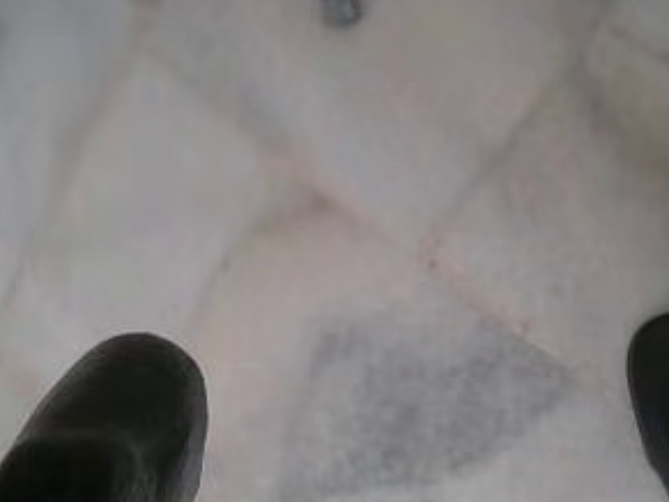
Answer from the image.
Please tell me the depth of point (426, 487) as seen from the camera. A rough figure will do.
Its depth is about 25 in.
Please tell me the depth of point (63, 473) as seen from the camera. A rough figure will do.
Its depth is about 3 in.
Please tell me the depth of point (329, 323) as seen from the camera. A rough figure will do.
Its depth is about 26 in.
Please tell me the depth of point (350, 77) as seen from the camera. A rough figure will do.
Its depth is about 27 in.
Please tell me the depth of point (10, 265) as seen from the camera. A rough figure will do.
Its depth is about 29 in.
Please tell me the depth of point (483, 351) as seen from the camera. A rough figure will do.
Its depth is about 25 in.
